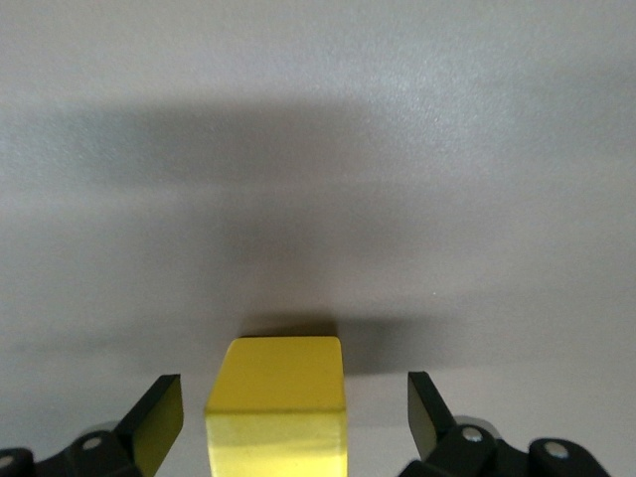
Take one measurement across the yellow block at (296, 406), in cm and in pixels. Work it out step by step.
True span: about 4.8 cm
Opposite edges: (206, 406), (345, 406)
Span in pixels = 345 - 206 = 139 px
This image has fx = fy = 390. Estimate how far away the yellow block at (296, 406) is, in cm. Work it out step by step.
Depth = focal length * true span / span in pixels = 390 * 4.8 / 139 = 13.5 cm
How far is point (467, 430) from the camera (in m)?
0.105
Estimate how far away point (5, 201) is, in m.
0.158
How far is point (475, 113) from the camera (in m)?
0.147
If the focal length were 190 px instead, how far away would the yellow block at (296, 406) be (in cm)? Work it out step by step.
Depth = focal length * true span / span in pixels = 190 * 4.8 / 139 = 6.6 cm
